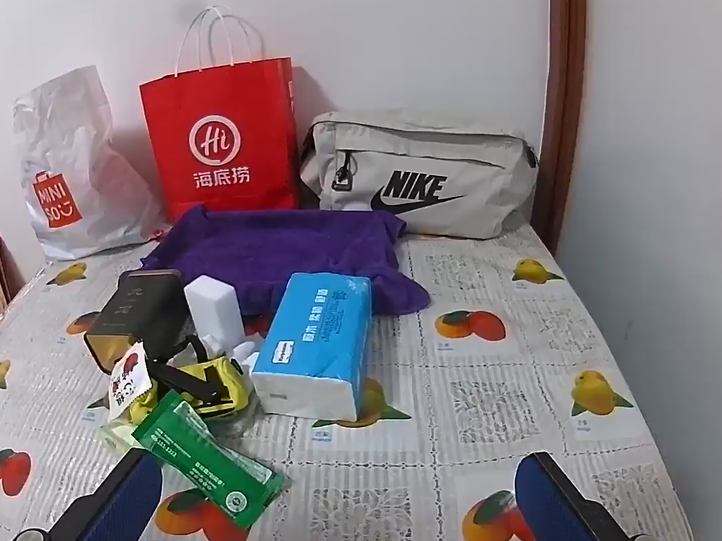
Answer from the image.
1. For my lab report, what is the width of the blue tissue pack? Reply in plain English.
The true width of the blue tissue pack is 0.091 meters.
2. Say the depth of the white bag @ <87, 204>. Reply in plain English.
The white bag @ <87, 204> appears at a camera distance of 0.557 meters.
3. Which lies at a shorter distance from the camera: the grey bag @ <449, 177> or the green packet @ <174, 433>? Reply in plain English.
Comparing how far the grey bag @ <449, 177> and the green packet @ <174, 433> are from the camera, the nearer is the green packet.
